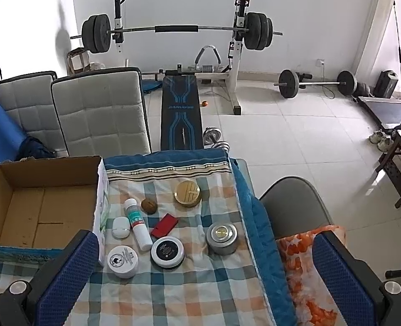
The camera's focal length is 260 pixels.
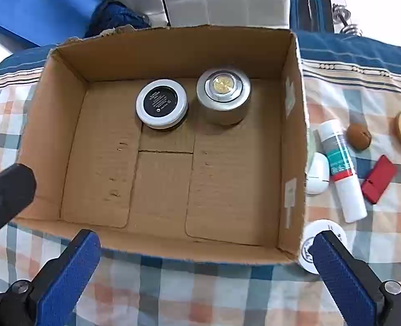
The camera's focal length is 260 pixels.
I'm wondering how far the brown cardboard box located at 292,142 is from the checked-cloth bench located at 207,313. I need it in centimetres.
24.4 centimetres.
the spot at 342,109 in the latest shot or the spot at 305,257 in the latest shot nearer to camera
The spot at 305,257 in the latest shot.
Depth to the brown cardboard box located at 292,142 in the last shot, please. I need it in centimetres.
27.6 centimetres.
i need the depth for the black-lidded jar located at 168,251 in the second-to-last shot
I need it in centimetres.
54.9 centimetres.
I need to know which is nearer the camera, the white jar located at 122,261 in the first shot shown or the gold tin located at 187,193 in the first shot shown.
The white jar.
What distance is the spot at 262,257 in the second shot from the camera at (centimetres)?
22.7 centimetres.
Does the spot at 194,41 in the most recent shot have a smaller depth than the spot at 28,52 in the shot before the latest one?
Yes.
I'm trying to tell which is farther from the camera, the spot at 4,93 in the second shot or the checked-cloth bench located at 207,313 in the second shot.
The spot at 4,93 in the second shot.
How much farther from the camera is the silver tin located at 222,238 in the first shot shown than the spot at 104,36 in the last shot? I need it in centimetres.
26.8 centimetres.
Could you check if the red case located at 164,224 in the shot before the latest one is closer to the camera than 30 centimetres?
No.
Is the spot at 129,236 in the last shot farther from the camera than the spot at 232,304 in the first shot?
No.
